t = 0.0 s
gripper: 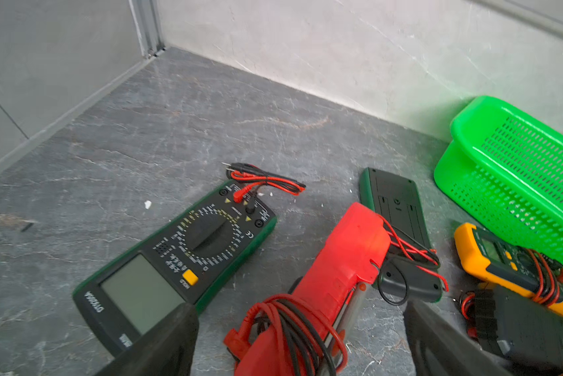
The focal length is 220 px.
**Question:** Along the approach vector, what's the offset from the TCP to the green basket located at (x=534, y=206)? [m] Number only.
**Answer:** 0.19

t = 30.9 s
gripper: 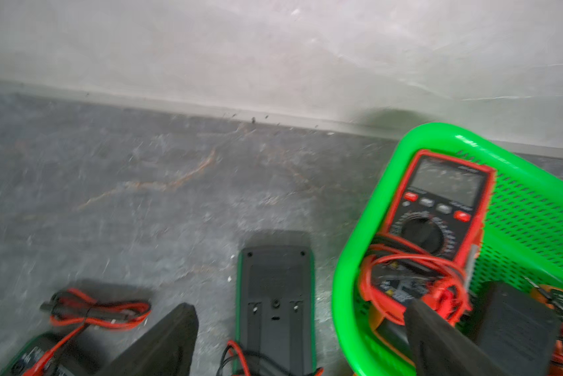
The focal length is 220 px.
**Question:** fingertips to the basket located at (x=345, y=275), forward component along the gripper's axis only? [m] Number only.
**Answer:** 0.08

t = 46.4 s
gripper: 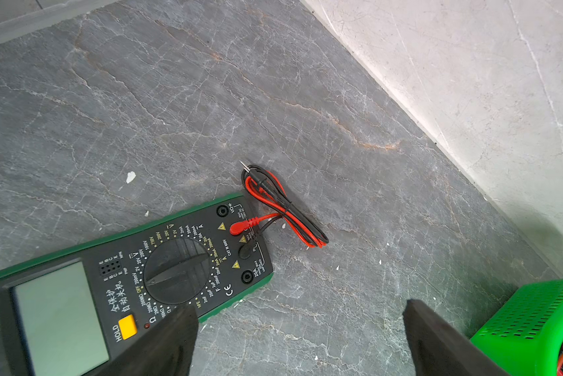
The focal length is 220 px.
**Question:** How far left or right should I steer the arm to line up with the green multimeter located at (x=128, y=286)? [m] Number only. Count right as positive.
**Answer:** -0.12

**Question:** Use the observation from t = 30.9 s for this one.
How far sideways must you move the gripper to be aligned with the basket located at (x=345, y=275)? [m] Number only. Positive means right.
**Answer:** +0.04

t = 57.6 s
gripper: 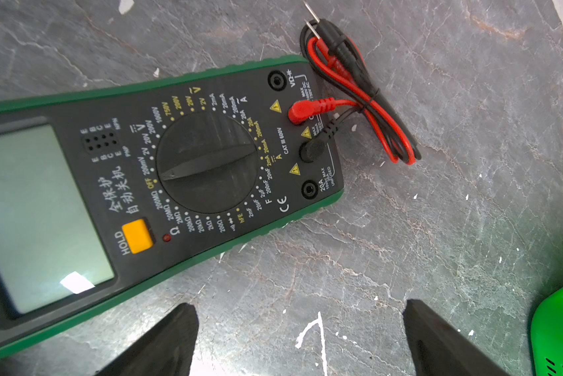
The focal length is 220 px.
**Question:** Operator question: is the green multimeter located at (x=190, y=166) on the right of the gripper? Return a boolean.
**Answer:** False

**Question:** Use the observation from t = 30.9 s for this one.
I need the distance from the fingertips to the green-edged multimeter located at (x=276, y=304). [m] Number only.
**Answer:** 0.15

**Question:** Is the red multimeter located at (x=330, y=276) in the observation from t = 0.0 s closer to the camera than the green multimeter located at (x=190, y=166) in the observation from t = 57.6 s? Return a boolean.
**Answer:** False

